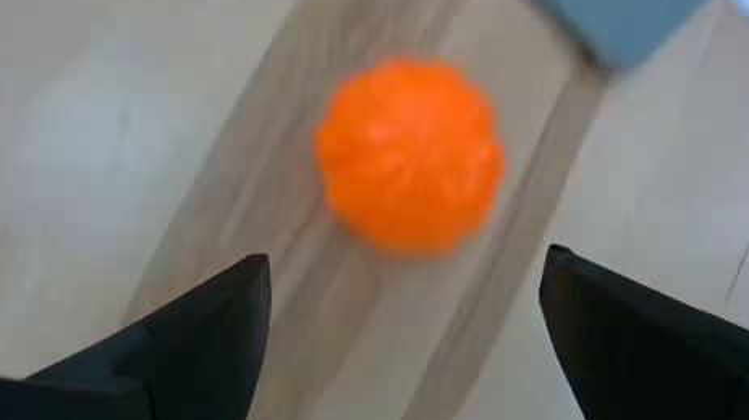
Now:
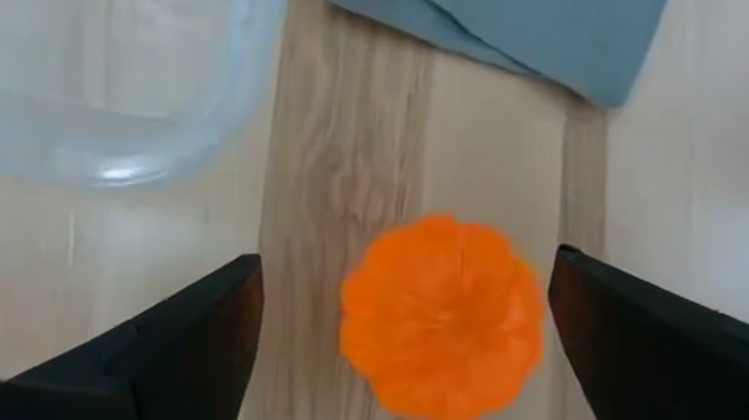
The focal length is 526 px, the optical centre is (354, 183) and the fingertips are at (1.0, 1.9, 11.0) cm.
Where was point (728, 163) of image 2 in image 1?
[689, 168]
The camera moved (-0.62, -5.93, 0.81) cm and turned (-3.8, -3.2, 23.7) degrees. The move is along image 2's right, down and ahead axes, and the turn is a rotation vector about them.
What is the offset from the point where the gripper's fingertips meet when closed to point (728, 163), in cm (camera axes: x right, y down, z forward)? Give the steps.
Same point in image 1: (689, 168)
Lens distortion: small
Without the rotation = (689, 168) rotated by (3.8, 3.2, -23.7) degrees = (692, -14)
Parallax in y = -14 - 163 = -177 px
Pixels from centre = -14 - 183 = -197 px
Depth = (focal length * move down - pixels from centre * move ahead) / parallax = (526 * (-5.93) - (-197) * 0.81) / (-177) = (-3119.18 - (-159.57)) / (-177) = -2959.61 / (-177) = 16.7 cm
Right of the camera ~ 12.1 cm
Down from the camera ~ -0.6 cm
Offset = (right, down, depth) - fingertips = (12.1, -0.6, 16.7) - (1.0, 1.9, 11.0) = (11.1, -2.5, 5.7) cm
Between the fingers? no
